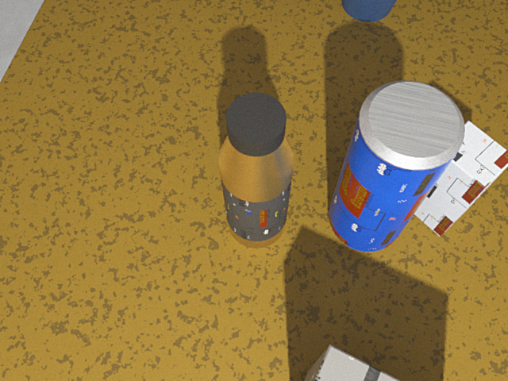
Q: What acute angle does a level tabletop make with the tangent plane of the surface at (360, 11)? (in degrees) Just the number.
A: 80
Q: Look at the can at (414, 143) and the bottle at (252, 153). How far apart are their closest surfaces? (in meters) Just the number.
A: 0.031
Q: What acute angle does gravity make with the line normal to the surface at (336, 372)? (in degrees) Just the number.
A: 0
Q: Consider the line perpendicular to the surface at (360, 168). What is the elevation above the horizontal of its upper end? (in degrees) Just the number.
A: 0
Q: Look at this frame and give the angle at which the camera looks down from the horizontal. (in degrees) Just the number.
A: 65
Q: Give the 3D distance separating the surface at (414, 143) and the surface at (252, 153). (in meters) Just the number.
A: 0.080
